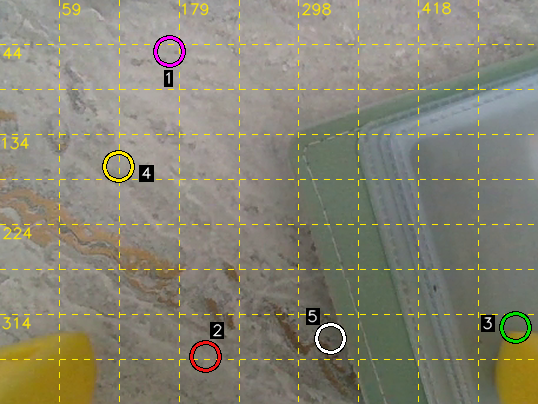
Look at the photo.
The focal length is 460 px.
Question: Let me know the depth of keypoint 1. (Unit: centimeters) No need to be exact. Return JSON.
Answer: {"estimate_cm": 10}

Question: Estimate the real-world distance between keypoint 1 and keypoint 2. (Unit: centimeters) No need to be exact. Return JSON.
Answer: {"estimate_cm": 7}

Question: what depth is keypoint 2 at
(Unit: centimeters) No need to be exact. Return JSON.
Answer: {"estimate_cm": 10}

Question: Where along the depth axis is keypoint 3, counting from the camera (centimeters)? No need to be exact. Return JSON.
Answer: {"estimate_cm": 10}

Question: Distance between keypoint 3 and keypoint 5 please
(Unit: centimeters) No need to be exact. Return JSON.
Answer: {"estimate_cm": 4}

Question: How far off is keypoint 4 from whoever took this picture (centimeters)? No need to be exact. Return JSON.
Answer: {"estimate_cm": 10}

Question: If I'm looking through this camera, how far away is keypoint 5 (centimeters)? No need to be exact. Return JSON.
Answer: {"estimate_cm": 10}

